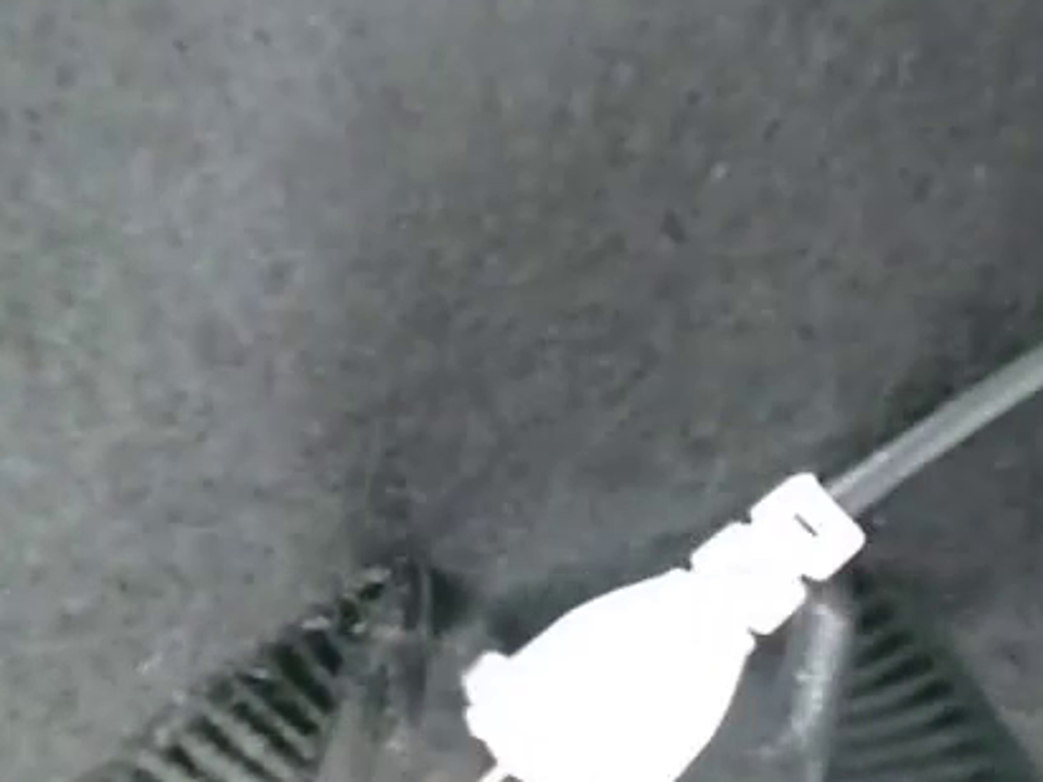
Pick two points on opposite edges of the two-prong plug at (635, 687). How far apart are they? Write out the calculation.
Real span ≈ 2.2 cm
Endpoints: (587, 602), (684, 772)
Apparent span = √((684 − 587)² + (772 − 602)²) = 196 px
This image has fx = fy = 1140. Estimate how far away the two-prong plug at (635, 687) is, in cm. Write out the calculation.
Distance from the camera = focal length × real span ÷ apparent span = 1140 × 2.2 ÷ 196 = 12.8 cm
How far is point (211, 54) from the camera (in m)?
0.100
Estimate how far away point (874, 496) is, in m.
0.118
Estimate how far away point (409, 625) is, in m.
0.124
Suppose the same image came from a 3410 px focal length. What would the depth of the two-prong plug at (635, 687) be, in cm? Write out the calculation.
Distance from the camera = focal length × real span ÷ apparent span = 3410 × 2.2 ÷ 196 = 38.3 cm
